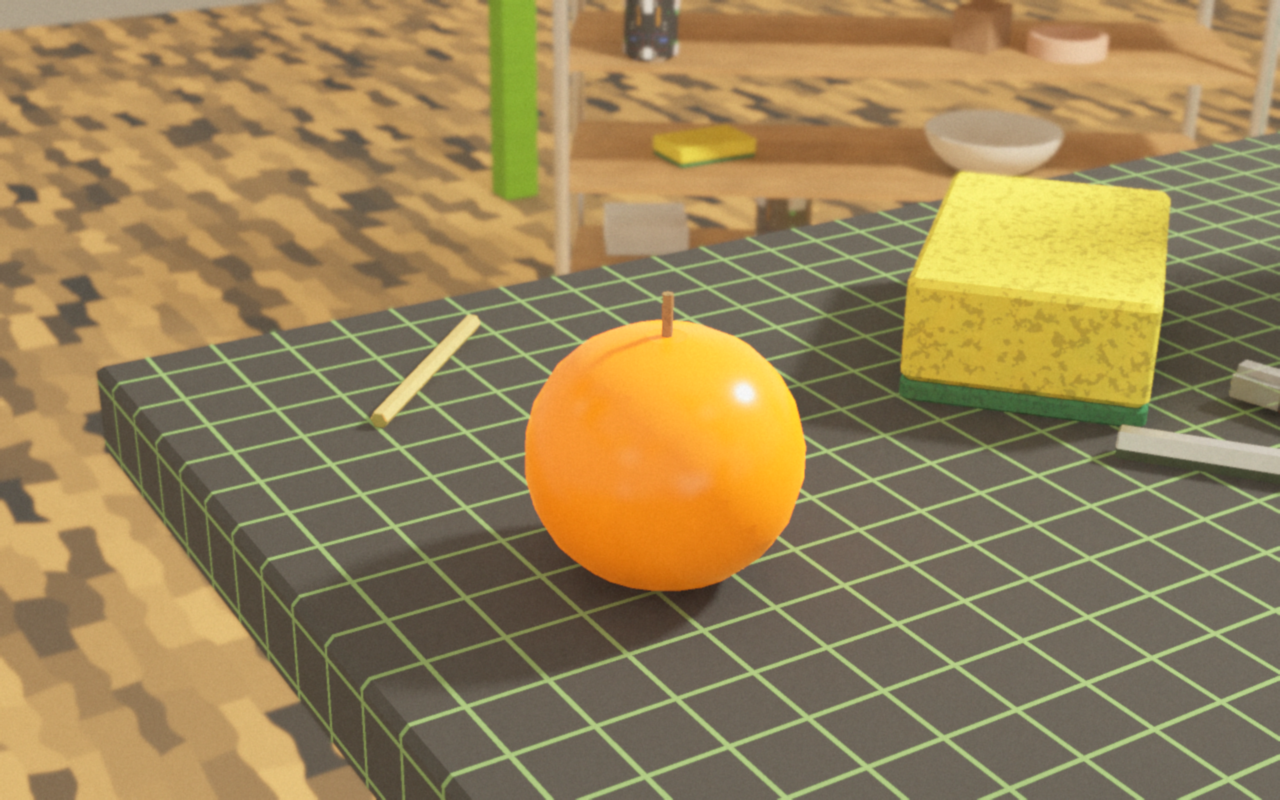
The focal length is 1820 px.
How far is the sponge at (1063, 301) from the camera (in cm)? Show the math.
Actual span: about 6.9 cm
Edge pixels: (907, 285), (1161, 311)
Span in the image = sqrt((1161 - 907)^2 + (311 - 285)^2) = 255 px
Distance from the camera = focal length * actual span / span in the image = 1820 * 6.9 / 255 = 49.2 cm
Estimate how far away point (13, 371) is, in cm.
272.6
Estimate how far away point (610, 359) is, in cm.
40.4
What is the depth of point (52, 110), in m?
4.021
